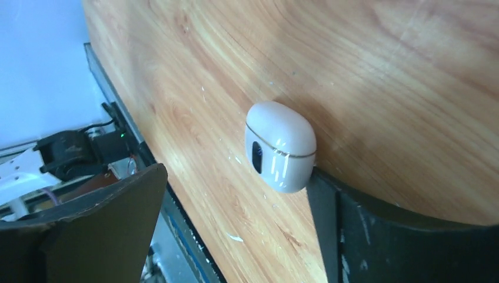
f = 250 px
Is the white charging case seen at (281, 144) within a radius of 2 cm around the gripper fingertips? No
